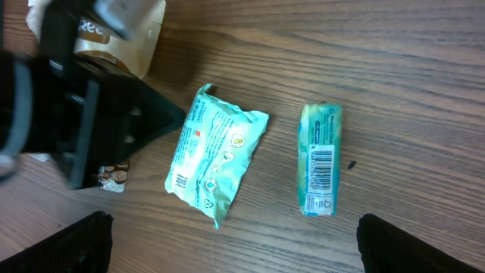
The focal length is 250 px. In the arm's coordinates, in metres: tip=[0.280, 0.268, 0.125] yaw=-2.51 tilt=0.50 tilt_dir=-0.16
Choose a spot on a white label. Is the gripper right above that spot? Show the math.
White label: pixel (322, 152)
Going straight down, the gripper lands at: (295, 163)
Offset right in the image ≈ 0.025 m
Offset up in the image ≈ 0.019 m
Image right, in the arm's axes = (cos(yaw), sin(yaw)) = (cos(-2.51), sin(-2.51)) = (-0.807, -0.590)
Image up, in the arm's axes = (-sin(yaw), cos(yaw)) = (0.590, -0.807)
Move = offset right × image right + offset up × image up = 0.025 × (-0.807, -0.590) + 0.019 × (0.590, -0.807) = (-0.009, -0.030) m
Target = tip + move = (0.280, 0.268) + (-0.009, -0.030) = (0.271, 0.238) m
Distance to move = √((-0.009)² + (-0.030)²) = 0.031 m
Lined up (within 0.02 m)? 0.031 ≥ 0.02, so no
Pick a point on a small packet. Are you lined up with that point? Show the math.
Small packet: pixel (223, 130)
Going straight down, the gripper lands at: (295, 163)
Offset right in the image ≈ -0.056 m
Offset up in the image ≈ 0.030 m
Image right, in the arm's axes = (cos(yaw), sin(yaw)) = (cos(-2.51), sin(-2.51)) = (-0.807, -0.590)
Image up, in the arm's axes = (-sin(yaw), cos(yaw)) = (0.590, -0.807)
Move = offset right × image right + offset up × image up = -0.056 × (-0.807, -0.590) + 0.030 × (0.590, -0.807) = (0.063, 0.009) m
Target = tip + move = (0.280, 0.268) + (0.063, 0.009) = (0.343, 0.277) m
Distance to move = √(0.063² + 0.009²) = 0.064 m
Lined up (within 0.02 m)? 0.064 ≥ 0.02, so no
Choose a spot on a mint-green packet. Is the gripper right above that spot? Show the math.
Mint-green packet: pixel (320, 121)
Going straight down, the gripper lands at: (295, 163)
Offset right in the image ≈ 0.023 m
Offset up in the image ≈ 0.039 m
Image right, in the arm's axes = (cos(yaw), sin(yaw)) = (cos(-2.51), sin(-2.51)) = (-0.807, -0.590)
Image up, in the arm's axes = (-sin(yaw), cos(yaw)) = (0.590, -0.807)
Move = offset right × image right + offset up × image up = 0.023 × (-0.807, -0.590) + 0.039 × (0.590, -0.807) = (0.004, -0.045) m
Target = tip + move = (0.280, 0.268) + (0.004, -0.045) = (0.284, 0.223) m
Distance to move = √(0.004² + (-0.045)²) = 0.045 m
Lined up (within 0.02 m)? 0.045 ≥ 0.02, so no
